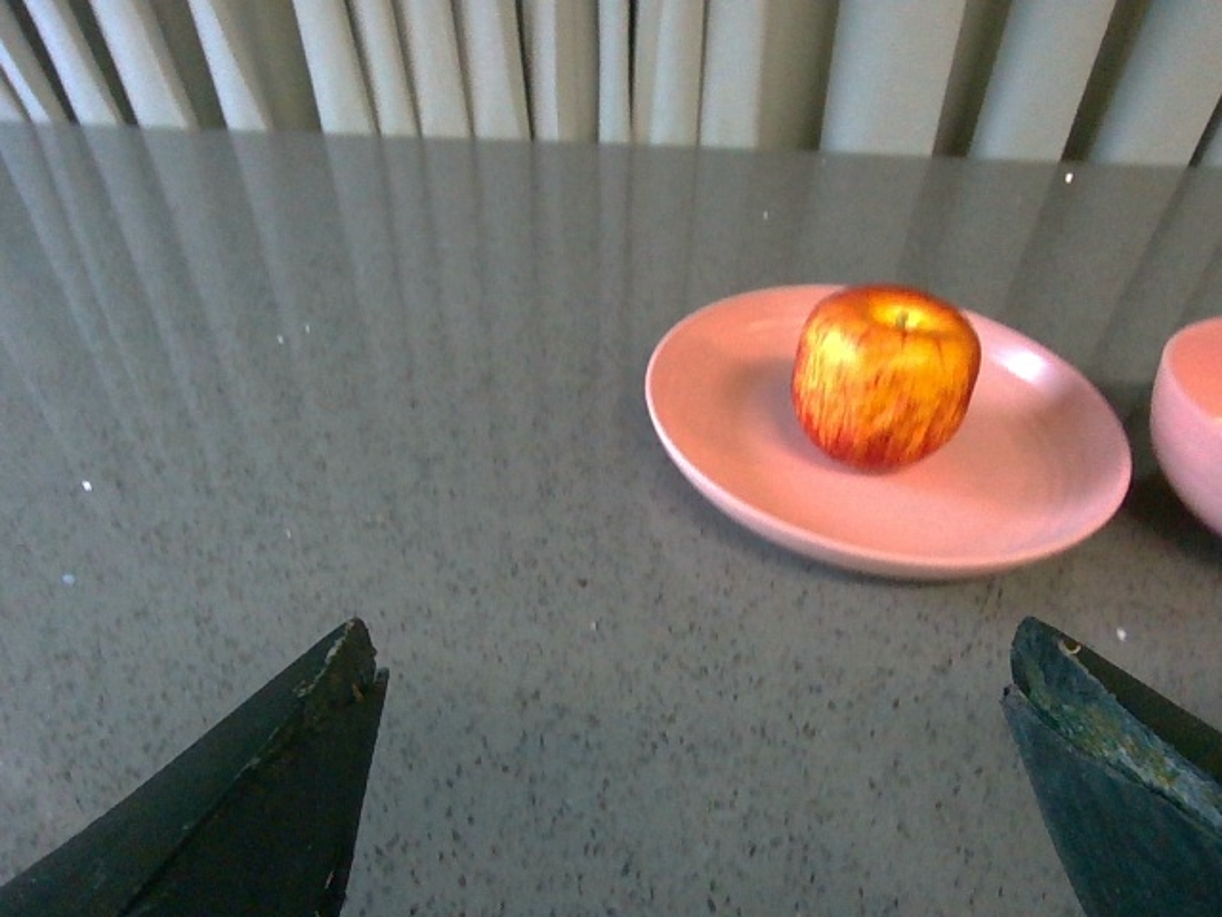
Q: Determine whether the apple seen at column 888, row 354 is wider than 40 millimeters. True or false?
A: True
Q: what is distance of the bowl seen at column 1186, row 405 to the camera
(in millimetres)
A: ~269 millimeters
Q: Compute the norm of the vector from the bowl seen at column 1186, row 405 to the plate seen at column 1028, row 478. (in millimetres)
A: ~60 millimeters
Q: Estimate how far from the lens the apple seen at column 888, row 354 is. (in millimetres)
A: ~276 millimeters
